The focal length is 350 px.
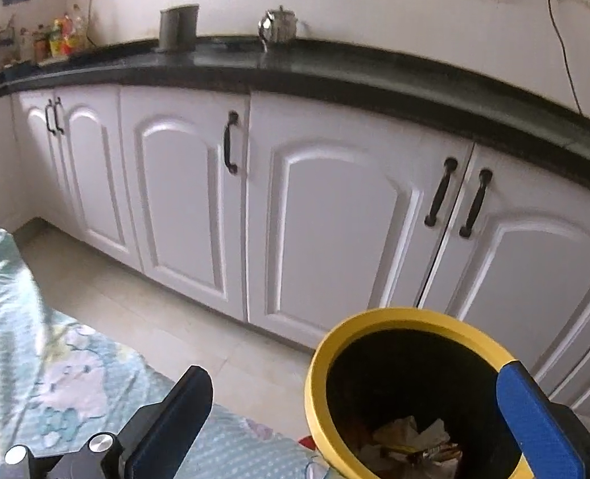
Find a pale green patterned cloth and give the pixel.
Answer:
[37, 379]

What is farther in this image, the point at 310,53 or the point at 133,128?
the point at 310,53

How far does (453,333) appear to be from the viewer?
0.405 m

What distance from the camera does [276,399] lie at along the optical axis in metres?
0.856

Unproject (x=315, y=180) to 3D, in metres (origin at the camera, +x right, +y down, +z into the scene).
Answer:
(0.035, -0.107, 0.626)

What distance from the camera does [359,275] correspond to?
2.252 feet

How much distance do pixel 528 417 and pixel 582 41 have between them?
1114 mm

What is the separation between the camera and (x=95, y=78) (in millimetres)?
734

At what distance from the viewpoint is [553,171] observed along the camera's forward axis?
41.5 centimetres

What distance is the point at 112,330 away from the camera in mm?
993

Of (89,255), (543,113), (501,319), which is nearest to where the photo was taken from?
(501,319)

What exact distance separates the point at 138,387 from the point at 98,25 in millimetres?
1910

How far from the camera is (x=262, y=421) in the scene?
0.802 metres

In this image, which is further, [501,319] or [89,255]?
[89,255]

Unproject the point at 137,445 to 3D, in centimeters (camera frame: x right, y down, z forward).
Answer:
(-4.0, 4.7, 6.7)

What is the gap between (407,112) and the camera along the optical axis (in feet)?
1.569

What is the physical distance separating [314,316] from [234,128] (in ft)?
1.485

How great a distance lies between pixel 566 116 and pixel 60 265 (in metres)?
1.852

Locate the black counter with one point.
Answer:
[407,79]
